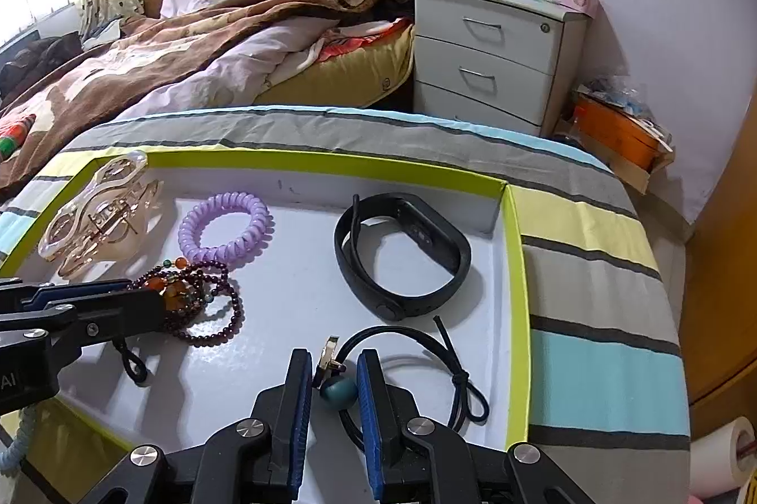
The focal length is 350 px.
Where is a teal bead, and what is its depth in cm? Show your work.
Location: (341, 392)
Endpoints: (328, 379), (353, 404)
Size in the image = sqrt((353 - 328)^2 + (404 - 379)^2) = 35 px
Physical size ≈ 1.2 cm
Distance = focal length * physical size / size in the image = 350 * 1.2 / 35 = 12.0 cm
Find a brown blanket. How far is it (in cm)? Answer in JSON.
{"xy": [106, 80], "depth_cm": 57.3}
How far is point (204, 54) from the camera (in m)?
0.65
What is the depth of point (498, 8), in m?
0.53
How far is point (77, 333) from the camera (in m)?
0.10
